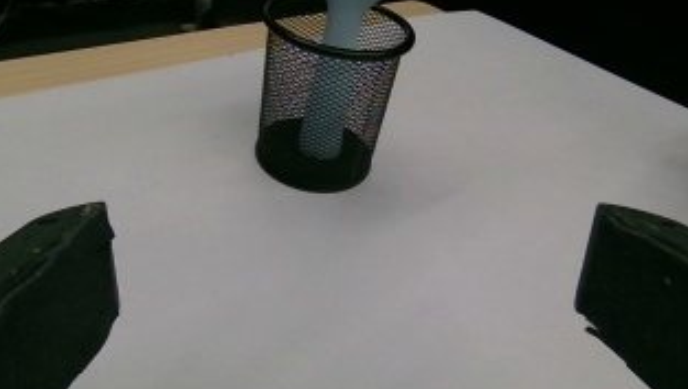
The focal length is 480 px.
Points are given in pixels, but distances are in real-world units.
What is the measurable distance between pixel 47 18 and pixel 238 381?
6.838 feet

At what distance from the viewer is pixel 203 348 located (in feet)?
0.702

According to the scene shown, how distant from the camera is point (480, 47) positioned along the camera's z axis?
572 mm

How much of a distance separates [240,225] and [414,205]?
0.118 meters

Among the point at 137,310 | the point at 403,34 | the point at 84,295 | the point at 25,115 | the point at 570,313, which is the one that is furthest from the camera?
the point at 25,115

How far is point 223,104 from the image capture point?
0.378 m

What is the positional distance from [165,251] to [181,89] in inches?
7.01

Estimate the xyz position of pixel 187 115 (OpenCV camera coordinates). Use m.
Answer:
(-0.118, -0.059, 0.356)

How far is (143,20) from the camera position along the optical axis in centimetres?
193.1

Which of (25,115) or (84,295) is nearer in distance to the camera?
(84,295)

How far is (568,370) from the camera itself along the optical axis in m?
0.246

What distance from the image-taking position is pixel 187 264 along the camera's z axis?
0.249 metres

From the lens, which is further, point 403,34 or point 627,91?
point 627,91

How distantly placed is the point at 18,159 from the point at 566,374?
0.337 m

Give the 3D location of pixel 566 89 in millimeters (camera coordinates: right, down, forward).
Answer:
(234, -111, 525)

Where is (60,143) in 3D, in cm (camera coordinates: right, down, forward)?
(-18.6, -3.3, 30.4)

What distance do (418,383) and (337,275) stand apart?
72 millimetres

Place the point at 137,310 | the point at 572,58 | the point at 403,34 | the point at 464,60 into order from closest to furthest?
1. the point at 137,310
2. the point at 403,34
3. the point at 464,60
4. the point at 572,58

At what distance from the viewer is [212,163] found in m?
0.318

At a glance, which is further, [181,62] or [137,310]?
[181,62]

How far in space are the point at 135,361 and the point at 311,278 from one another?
0.321 ft

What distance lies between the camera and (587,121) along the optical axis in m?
0.476

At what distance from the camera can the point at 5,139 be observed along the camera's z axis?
29.7 centimetres
